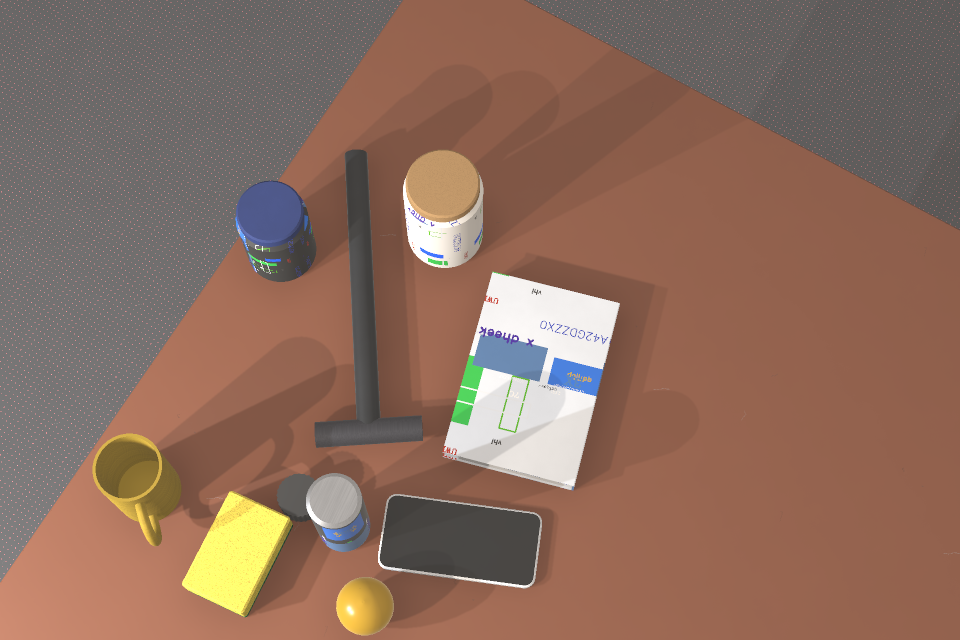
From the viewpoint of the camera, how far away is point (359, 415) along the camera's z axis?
64.31 inches

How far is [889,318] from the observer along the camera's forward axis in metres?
1.692

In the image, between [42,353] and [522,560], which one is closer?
[522,560]

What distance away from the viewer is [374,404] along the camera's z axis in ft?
5.367

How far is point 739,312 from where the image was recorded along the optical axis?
1693mm

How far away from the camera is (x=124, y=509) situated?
1563 mm

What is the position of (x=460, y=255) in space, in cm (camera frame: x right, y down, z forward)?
(-2.1, -6.8, 167.6)

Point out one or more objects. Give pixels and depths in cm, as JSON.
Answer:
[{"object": "mug", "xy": [133, 476], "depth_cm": 163.1}, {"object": "sponge", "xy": [238, 554], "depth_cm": 157.7}]

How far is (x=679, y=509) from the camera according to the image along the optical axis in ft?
5.336

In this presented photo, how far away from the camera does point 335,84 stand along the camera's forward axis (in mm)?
2729

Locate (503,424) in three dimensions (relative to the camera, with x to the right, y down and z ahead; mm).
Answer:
(24, 107, 1631)

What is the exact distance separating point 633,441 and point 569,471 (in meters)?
0.081

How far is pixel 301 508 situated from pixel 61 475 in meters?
1.036

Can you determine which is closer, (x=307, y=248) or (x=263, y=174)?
(x=307, y=248)

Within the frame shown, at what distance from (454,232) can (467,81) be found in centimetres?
24.7

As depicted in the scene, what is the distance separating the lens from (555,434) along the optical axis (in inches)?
64.10

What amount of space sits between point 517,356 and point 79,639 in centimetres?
52.5

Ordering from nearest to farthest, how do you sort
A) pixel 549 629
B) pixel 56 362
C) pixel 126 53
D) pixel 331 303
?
pixel 549 629 → pixel 331 303 → pixel 56 362 → pixel 126 53
